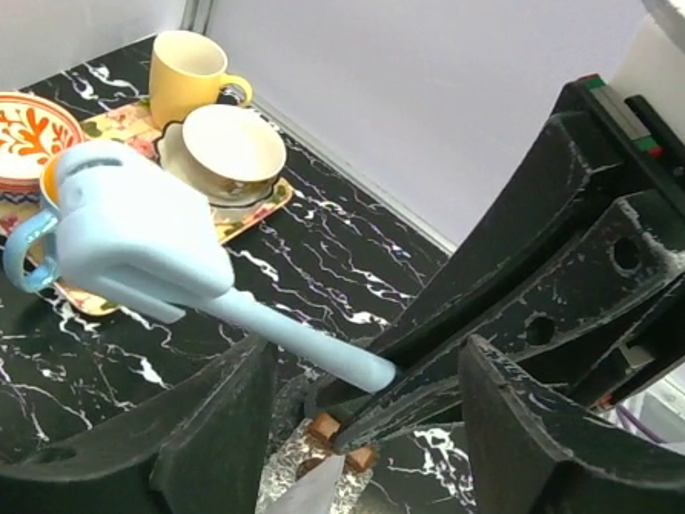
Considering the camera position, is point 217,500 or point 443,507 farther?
point 443,507

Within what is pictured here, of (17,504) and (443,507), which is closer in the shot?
(17,504)

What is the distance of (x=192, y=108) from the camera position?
2.315 feet

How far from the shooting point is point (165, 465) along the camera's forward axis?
0.247ft

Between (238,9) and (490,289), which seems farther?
(238,9)

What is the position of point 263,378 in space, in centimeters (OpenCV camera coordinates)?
(-1.7, 2.7, 13.4)

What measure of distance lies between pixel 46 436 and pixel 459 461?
1.293 ft

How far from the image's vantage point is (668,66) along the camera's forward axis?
144 millimetres

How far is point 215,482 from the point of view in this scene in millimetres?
97

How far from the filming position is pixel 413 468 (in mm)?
598

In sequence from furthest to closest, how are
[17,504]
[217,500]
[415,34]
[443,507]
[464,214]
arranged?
[464,214] → [415,34] → [443,507] → [217,500] → [17,504]

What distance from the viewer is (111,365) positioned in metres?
0.55

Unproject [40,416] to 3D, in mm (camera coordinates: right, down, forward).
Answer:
(-250, 133, 504)

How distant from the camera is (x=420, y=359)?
0.19 m

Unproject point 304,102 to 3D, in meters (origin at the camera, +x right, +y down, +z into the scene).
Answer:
(-0.053, -0.224, 0.875)

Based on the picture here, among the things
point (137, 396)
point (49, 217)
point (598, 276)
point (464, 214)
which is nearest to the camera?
point (598, 276)

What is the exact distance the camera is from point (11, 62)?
673 mm

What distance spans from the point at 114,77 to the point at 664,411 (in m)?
0.84

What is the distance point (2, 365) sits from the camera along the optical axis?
0.52m

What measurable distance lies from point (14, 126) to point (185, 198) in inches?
23.77

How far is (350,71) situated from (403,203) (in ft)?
0.66

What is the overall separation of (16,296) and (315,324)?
290 mm

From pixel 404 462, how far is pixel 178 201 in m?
0.55
